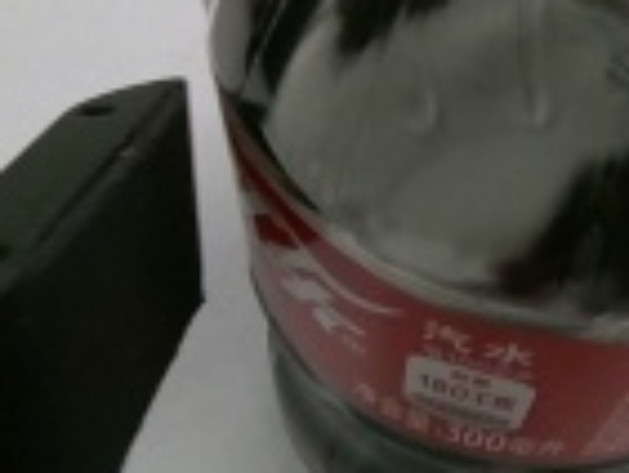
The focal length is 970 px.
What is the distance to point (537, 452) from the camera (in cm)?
8.8

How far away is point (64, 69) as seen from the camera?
19.9 centimetres

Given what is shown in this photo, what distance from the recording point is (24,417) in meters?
0.076

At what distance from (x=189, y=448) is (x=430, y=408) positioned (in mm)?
86

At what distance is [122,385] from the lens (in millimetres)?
89

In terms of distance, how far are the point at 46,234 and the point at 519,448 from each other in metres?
0.044

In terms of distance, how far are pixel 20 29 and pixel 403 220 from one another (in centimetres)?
15.3

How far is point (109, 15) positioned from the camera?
0.673 feet

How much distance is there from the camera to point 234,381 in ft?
0.555

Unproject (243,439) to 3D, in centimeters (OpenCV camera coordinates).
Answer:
(-1.1, 3.2, 16.5)

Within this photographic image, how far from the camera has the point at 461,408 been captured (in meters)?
0.083

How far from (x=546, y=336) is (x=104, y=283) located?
0.121 feet

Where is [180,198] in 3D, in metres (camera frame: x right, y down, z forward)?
(-0.013, -0.004, 0.098)

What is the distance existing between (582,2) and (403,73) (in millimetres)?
14

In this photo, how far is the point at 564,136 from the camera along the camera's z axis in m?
0.069

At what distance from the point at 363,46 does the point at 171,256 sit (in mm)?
33

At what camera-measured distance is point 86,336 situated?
0.270ft

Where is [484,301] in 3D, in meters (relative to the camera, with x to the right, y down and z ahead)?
(0.013, 0.005, 0.071)
